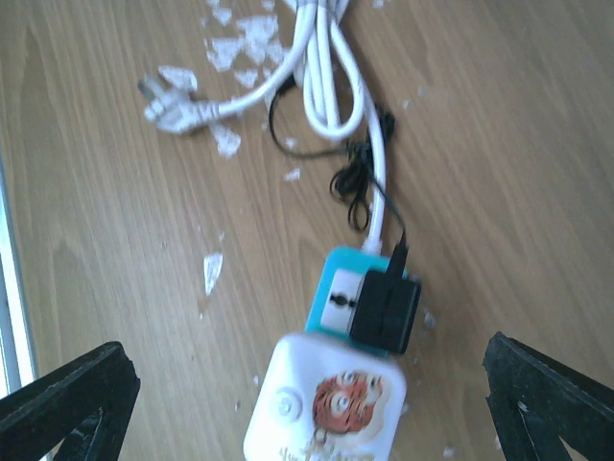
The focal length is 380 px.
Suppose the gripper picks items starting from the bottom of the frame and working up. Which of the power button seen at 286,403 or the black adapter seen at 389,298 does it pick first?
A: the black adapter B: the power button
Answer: B
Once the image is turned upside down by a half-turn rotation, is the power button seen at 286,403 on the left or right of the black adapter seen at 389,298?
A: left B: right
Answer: B
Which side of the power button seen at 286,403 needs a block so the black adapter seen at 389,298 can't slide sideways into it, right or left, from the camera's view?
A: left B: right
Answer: B
